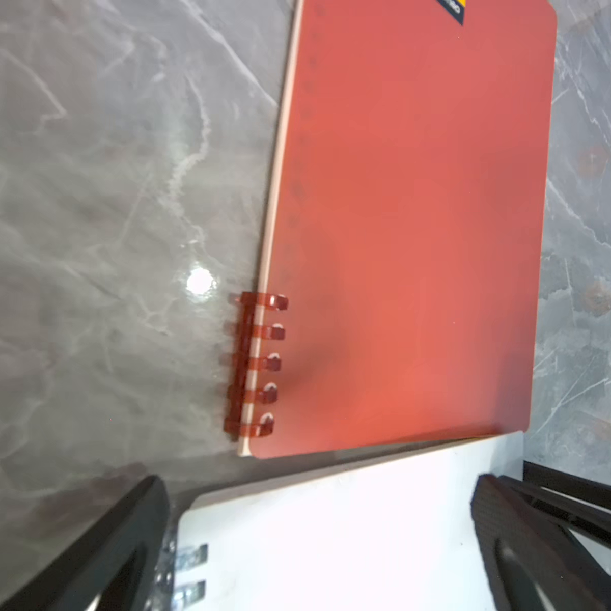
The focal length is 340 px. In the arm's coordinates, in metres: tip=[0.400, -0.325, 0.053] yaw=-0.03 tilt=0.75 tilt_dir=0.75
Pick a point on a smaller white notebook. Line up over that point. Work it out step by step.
Smaller white notebook: at (358, 535)
Going straight down, the gripper lands at: (275, 456)
Error right in the picture ≈ 0.036 m
Error up in the picture ≈ -0.038 m
Picture right, in the arm's axes = (cos(yaw), sin(yaw)) = (cos(-0.03), sin(-0.03)) = (1.000, -0.030)
Picture up, in the arm's axes = (-sin(yaw), cos(yaw)) = (0.030, 1.000)
Move = error right * picture right + error up * picture up = 0.036 * (1.000, -0.030) + (-0.038) * (0.030, 1.000) = (0.035, -0.039) m
Goal = tip + move = (0.400, -0.325) + (0.035, -0.039) = (0.435, -0.364) m
Length of the move = sqrt(0.035^2 + (-0.039)^2) = 0.052 m
Lined up to begin with (within 0.02 m)? 0.052 >= 0.02, so no
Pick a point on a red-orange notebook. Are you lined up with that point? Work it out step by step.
Red-orange notebook: at (406, 215)
Going straight down, the gripper lands at: (275, 456)
Error right in the picture ≈ 0.065 m
Error up in the picture ≈ 0.090 m
Picture right, in the arm's axes = (cos(yaw), sin(yaw)) = (cos(-0.03), sin(-0.03)) = (1.000, -0.030)
Picture up, in the arm's axes = (-sin(yaw), cos(yaw)) = (0.030, 1.000)
Move = error right * picture right + error up * picture up = 0.065 * (1.000, -0.030) + 0.090 * (0.030, 1.000) = (0.068, 0.088) m
Goal = tip + move = (0.400, -0.325) + (0.068, 0.088) = (0.468, -0.237) m
Length of the move = sqrt(0.068^2 + 0.088^2) = 0.111 m
Lined up (within 0.02 m)? 0.111 >= 0.02, so no
